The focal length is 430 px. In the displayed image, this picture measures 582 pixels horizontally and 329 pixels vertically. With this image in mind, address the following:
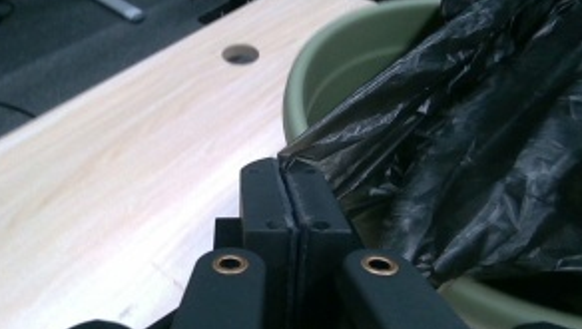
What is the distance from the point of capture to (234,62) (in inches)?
21.96

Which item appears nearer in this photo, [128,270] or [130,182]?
[128,270]

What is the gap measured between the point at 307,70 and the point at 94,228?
0.843 feet

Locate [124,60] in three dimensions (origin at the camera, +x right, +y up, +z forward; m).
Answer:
(-0.653, 0.407, 1.631)

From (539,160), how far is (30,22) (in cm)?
214.2

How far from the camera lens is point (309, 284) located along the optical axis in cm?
8.2

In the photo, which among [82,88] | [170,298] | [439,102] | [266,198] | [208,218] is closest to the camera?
[266,198]

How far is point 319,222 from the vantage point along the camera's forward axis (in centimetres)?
8.4

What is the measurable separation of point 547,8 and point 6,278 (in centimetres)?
39.5

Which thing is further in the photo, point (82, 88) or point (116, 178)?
point (82, 88)

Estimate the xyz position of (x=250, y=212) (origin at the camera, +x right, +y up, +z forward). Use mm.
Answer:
(-9, -10, 88)

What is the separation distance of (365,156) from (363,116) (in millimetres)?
15

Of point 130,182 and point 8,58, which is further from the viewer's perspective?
point 8,58

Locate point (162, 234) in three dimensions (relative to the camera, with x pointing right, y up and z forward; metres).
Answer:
(-0.114, -0.062, 0.373)

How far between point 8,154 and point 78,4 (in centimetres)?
179.8

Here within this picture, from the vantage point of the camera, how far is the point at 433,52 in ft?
0.527

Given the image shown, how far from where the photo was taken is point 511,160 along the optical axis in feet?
0.453

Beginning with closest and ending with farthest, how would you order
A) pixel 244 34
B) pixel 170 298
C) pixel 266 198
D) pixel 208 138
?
pixel 266 198, pixel 170 298, pixel 208 138, pixel 244 34

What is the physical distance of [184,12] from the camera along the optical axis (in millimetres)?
1897

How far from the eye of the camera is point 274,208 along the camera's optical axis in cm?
9.0

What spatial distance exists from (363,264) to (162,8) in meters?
2.067

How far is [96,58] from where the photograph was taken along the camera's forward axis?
1.627 meters

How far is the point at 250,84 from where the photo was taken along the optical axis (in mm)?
529
